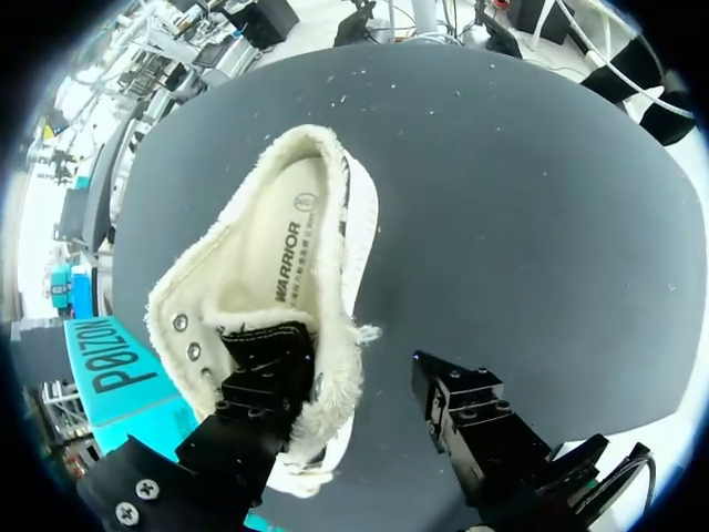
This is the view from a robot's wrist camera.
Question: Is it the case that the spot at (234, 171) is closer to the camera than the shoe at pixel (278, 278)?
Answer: No

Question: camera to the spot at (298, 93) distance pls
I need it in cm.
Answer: About 16.9 centimetres.

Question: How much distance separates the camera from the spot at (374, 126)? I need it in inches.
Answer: It's roughly 6.0 inches from the lens.

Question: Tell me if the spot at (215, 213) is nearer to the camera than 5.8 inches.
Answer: No

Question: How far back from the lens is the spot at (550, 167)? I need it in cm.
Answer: Approximately 12.0 centimetres.

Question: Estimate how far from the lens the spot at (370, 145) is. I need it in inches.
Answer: About 6.0 inches from the camera.

